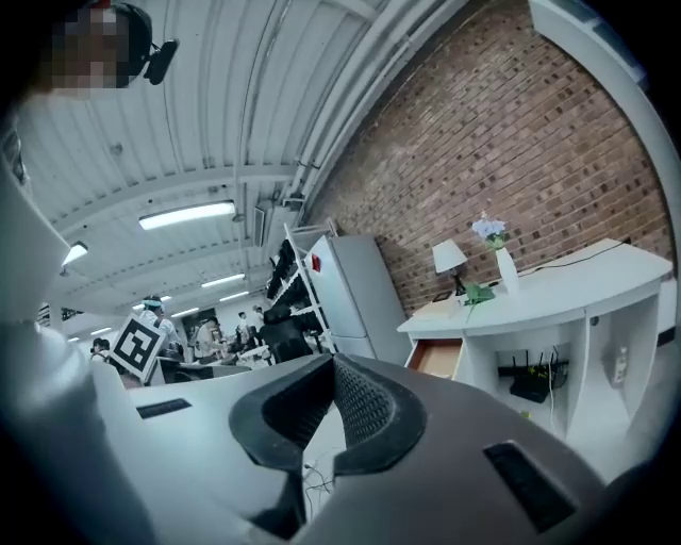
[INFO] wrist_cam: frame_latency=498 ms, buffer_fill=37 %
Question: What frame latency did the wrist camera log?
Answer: The logged frame latency was 498 ms.

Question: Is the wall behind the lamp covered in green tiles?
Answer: No, it's brick.

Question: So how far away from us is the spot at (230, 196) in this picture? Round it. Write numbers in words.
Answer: six feet

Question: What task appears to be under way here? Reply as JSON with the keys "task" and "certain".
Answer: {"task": "possibly approaching the white desk with an empty gripper, perhaps to handle something on it or its open drawer", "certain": false}

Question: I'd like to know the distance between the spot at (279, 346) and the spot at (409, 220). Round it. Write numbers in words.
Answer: six feet

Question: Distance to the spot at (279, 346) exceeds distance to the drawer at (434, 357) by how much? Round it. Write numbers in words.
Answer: three feet

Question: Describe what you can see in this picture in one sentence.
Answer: A fisheye view over a gripper shows a white desk with a lamp and a vase of flowers against a brick wall, next to a tall pale fridge-like cabinet, with several people in a large workspace in the background.

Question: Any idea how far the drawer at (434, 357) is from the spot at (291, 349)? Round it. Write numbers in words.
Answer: five feet

